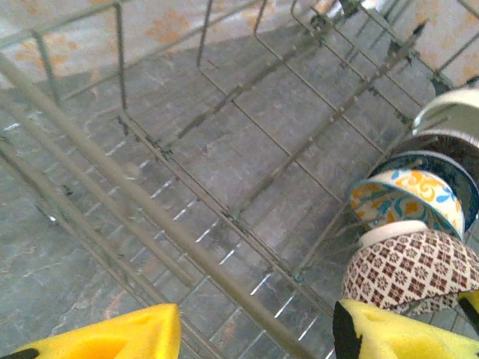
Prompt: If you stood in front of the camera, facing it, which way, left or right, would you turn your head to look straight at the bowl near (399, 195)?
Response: left

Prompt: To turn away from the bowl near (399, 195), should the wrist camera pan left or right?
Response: left

